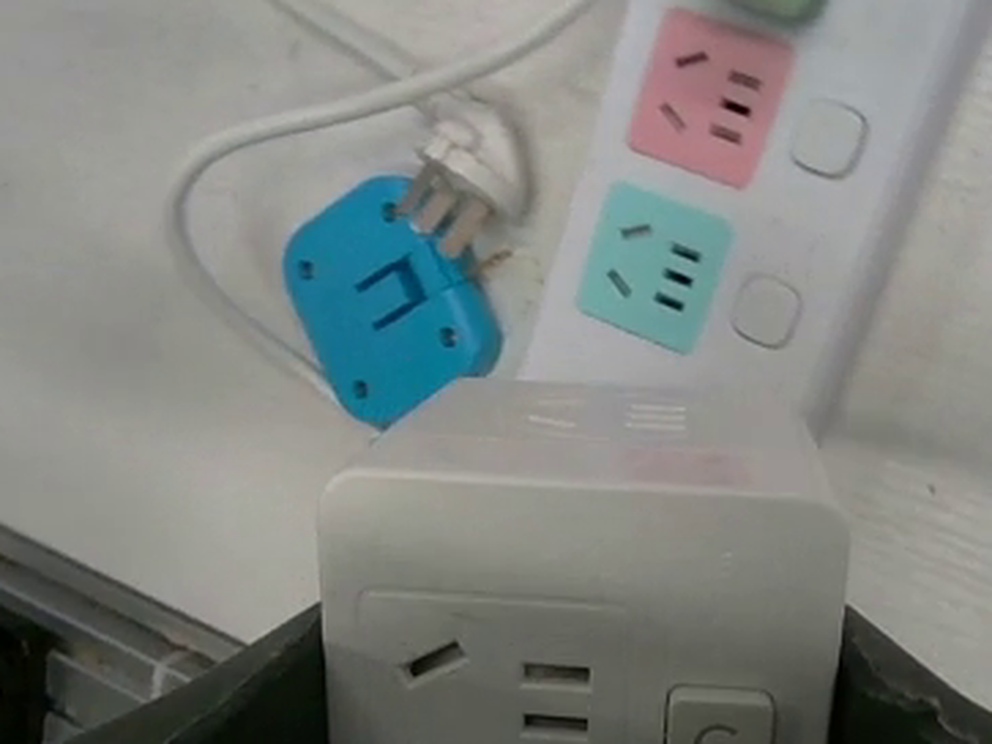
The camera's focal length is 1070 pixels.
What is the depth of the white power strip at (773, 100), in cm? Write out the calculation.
Physical span ≈ 7.9 cm
Edge pixels: (621, 41), (929, 161)
Span in the image = √((929 − 621)² + (161 − 41)²) = 331 px
Distance = focal length × physical span / span in the image = 1070 × 7.9 / 331 = 25.5 cm
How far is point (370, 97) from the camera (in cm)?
28.0
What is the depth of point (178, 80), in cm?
35.1
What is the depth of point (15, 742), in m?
0.449
